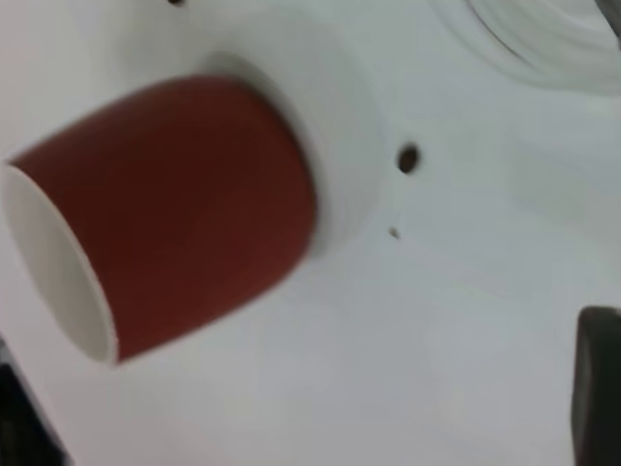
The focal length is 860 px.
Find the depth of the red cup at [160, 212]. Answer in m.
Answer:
0.278m from the camera.
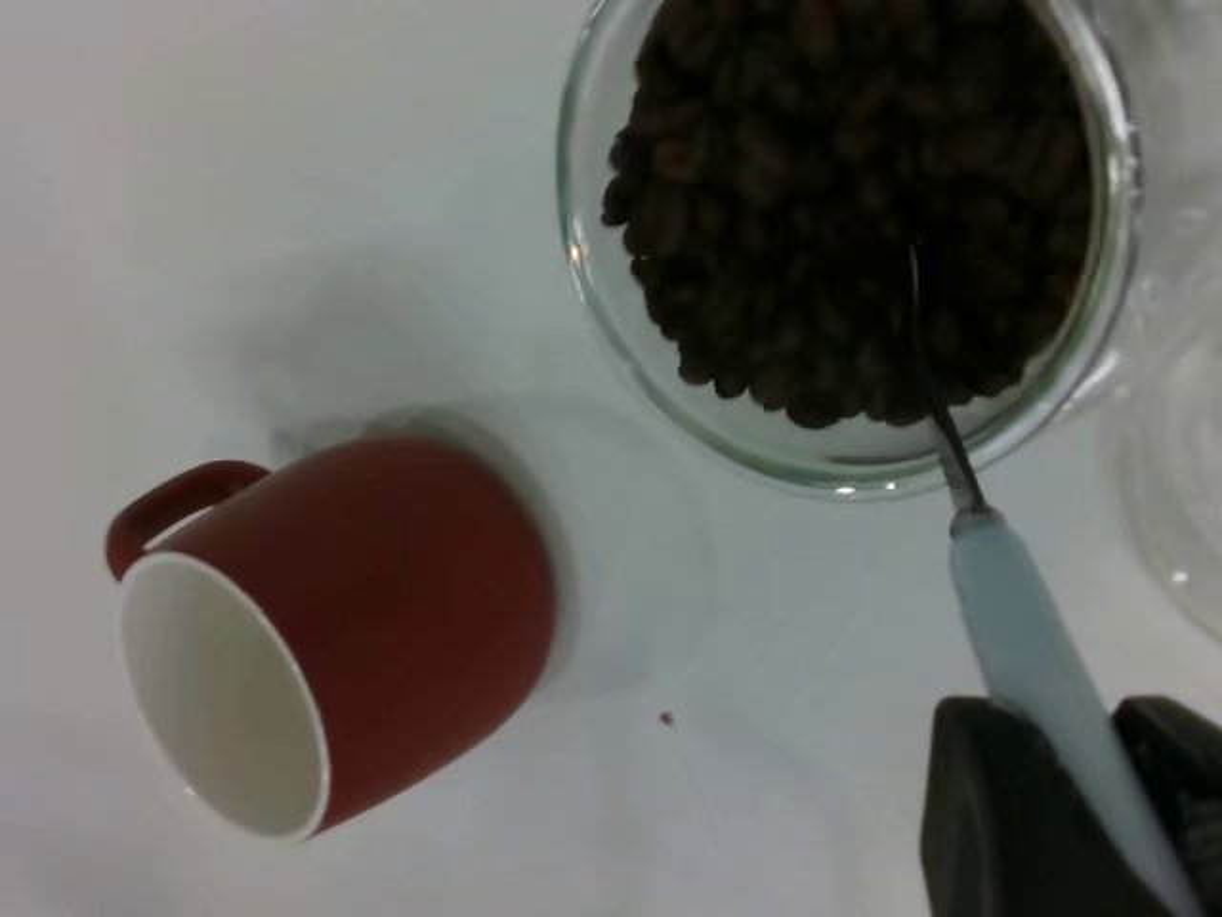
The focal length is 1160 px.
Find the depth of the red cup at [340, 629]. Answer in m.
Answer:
0.267m from the camera.
